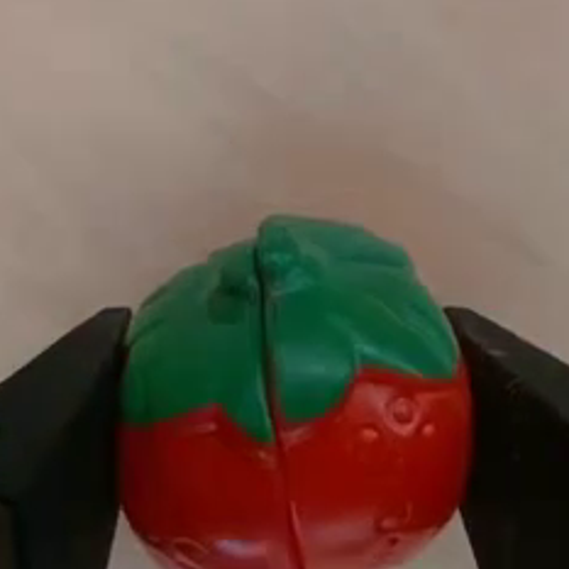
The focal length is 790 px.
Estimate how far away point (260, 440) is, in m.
0.080
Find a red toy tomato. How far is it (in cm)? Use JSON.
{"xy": [296, 421], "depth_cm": 8.0}
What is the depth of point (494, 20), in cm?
11.9
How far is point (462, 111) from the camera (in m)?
0.119
